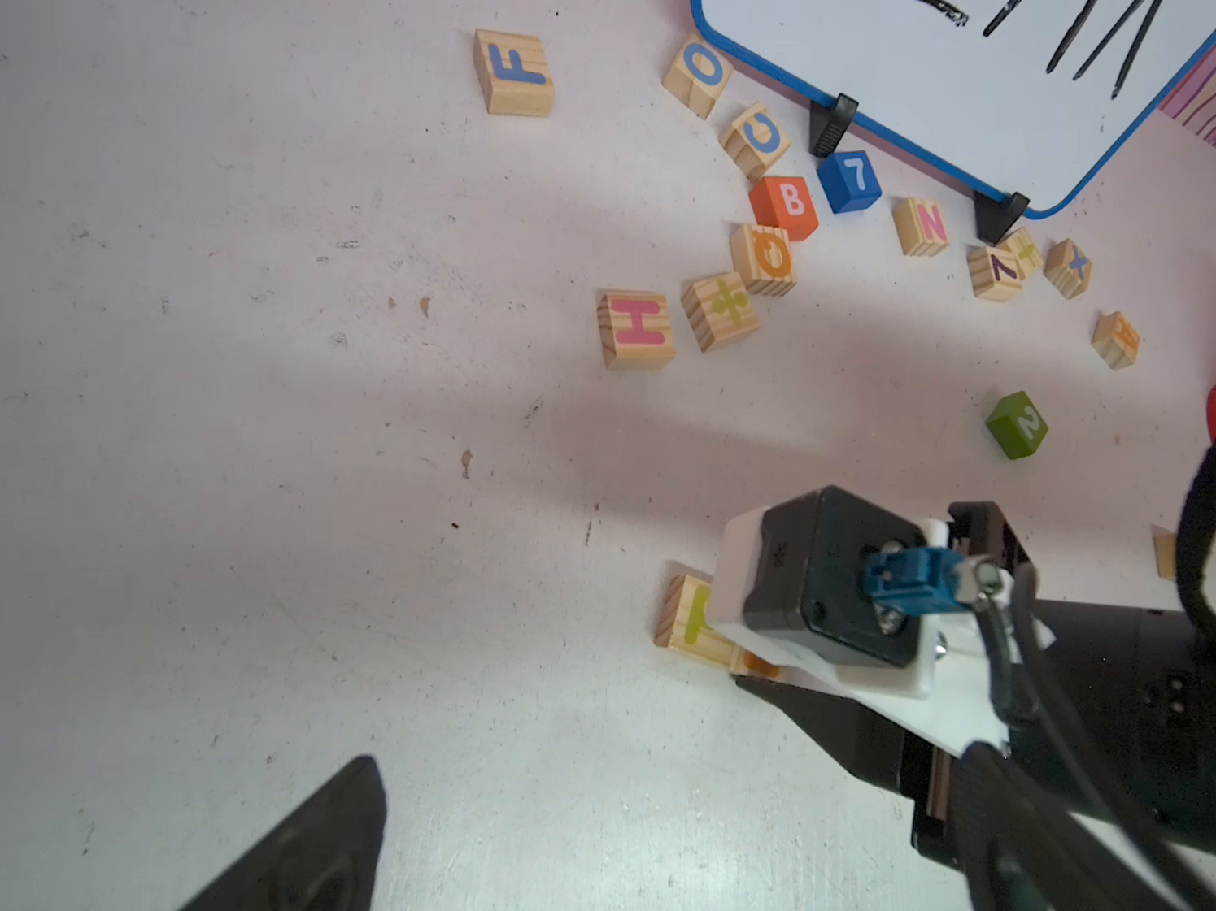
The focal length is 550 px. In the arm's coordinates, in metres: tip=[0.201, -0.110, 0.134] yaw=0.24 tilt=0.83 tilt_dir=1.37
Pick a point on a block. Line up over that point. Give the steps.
Block: at (511, 58)
Going straight down, the gripper lands at: (504, 708)
Gap right in the image ≈ -0.017 m
Gap up in the image ≈ 0.259 m
Image right, in the arm's axes = (cos(yaw), sin(yaw)) = (cos(0.24), sin(0.24)) = (0.971, 0.238)
Image up, in the arm's axes = (-sin(yaw), cos(yaw)) = (-0.238, 0.971)
Move = gap right × image right + gap up × image up = -0.017 × (0.971, 0.238) + 0.259 × (-0.238, 0.971) = (-0.078, 0.247) m
Target = tip + move = (0.201, -0.110) + (-0.078, 0.247) = (0.123, 0.137) m
Distance to move = √((-0.078)² + 0.247²) = 0.259 m
Already lined up (within 0.02 m)? 0.259 ≥ 0.02, so no
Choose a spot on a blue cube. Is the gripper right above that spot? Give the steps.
Blue cube: at (847, 177)
Going straight down, the gripper lands at: (504, 708)
Gap right in the image ≈ 0.179 m
Gap up in the image ≈ 0.269 m
Image right, in the arm's axes = (cos(yaw), sin(yaw)) = (cos(0.24), sin(0.24)) = (0.971, 0.238)
Image up, in the arm's axes = (-sin(yaw), cos(yaw)) = (-0.238, 0.971)
Move = gap right × image right + gap up × image up = 0.179 × (0.971, 0.238) + 0.269 × (-0.238, 0.971) = (0.110, 0.304) m
Target = tip + move = (0.201, -0.110) + (0.110, 0.304) = (0.311, 0.194) m
Distance to move = √(0.110² + 0.304²) = 0.323 m
Lined up (within 0.02 m)? 0.323 ≥ 0.02, so no
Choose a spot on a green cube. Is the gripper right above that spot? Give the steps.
Green cube: at (1015, 421)
Going straight down, the gripper lands at: (504, 708)
Gap right in the image ≈ 0.301 m
Gap up in the image ≈ 0.145 m
Image right, in the arm's axes = (cos(yaw), sin(yaw)) = (cos(0.24), sin(0.24)) = (0.971, 0.238)
Image up, in the arm's axes = (-sin(yaw), cos(yaw)) = (-0.238, 0.971)
Move = gap right × image right + gap up × image up = 0.301 × (0.971, 0.238) + 0.145 × (-0.238, 0.971) = (0.258, 0.212) m
Target = tip + move = (0.201, -0.110) + (0.258, 0.212) = (0.459, 0.102) m
Distance to move = √(0.258² + 0.212²) = 0.334 m
Lined up (within 0.02 m)? 0.334 ≥ 0.02, so no
